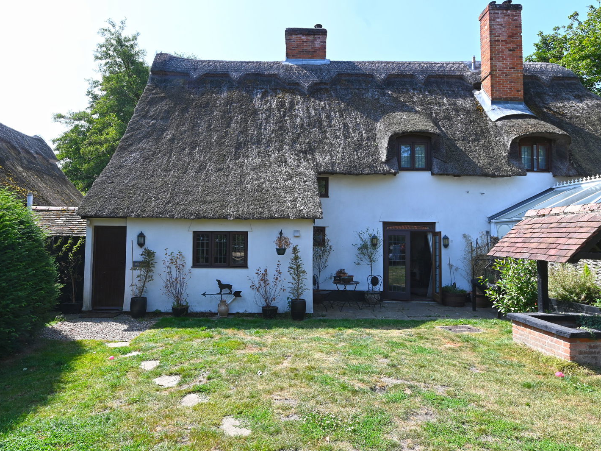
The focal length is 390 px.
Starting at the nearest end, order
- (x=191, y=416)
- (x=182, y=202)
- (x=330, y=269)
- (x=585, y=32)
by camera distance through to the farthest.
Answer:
(x=191, y=416) → (x=182, y=202) → (x=330, y=269) → (x=585, y=32)

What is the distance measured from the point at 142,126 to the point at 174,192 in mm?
3348

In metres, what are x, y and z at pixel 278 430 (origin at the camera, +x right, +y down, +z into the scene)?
(-0.22, 2.00, 3.82)

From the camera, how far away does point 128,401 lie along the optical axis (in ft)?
14.7

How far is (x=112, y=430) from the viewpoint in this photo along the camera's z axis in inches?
148

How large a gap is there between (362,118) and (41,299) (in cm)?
999

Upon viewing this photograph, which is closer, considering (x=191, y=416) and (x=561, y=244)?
(x=191, y=416)

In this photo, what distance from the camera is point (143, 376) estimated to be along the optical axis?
5.30 m

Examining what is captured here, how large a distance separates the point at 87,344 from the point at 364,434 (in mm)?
5502

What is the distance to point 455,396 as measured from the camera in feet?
15.4

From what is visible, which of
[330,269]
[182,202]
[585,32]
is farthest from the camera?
[585,32]

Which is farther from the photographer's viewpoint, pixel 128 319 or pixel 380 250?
pixel 380 250

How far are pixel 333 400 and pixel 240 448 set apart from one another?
1373 mm

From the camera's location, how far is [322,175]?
11.5m

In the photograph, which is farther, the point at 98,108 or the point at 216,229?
the point at 98,108

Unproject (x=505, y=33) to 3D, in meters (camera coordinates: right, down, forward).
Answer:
(6.76, -6.33, 13.01)

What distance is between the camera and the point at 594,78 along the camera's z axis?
18707mm

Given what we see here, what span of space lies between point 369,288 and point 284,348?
210 inches

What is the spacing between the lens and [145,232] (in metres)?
9.89

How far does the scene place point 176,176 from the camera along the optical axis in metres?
10.4

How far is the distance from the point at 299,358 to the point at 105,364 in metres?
2.90

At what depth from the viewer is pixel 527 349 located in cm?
642

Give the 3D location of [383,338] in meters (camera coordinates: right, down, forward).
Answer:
(1.57, 2.14, 7.42)
